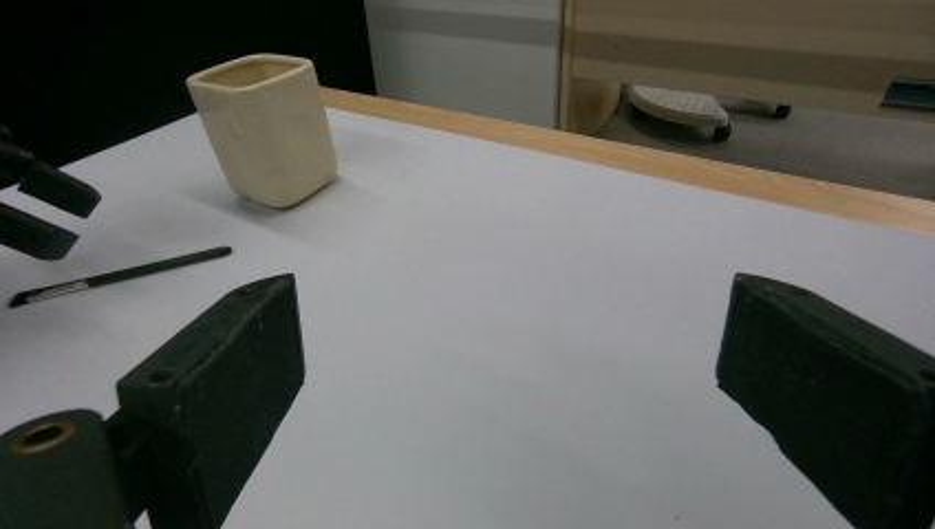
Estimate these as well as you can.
The estimated depth of the pen from the camera is 0.348 metres.
The width of the cup is 0.096 metres.
